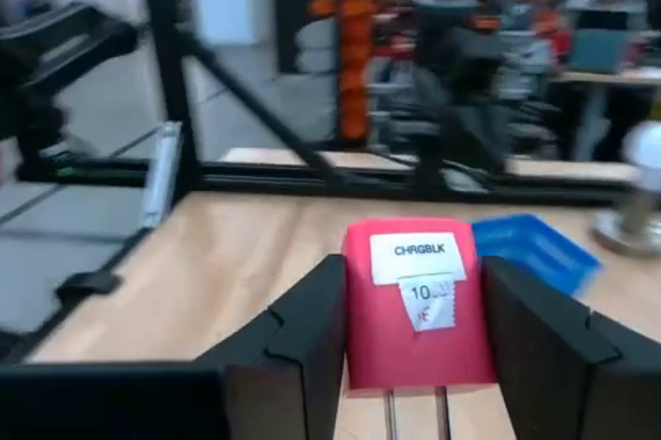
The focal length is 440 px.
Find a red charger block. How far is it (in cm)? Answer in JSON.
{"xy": [400, 249], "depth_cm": 9.6}
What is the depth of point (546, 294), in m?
0.08
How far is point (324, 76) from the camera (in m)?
2.62
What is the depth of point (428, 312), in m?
0.09
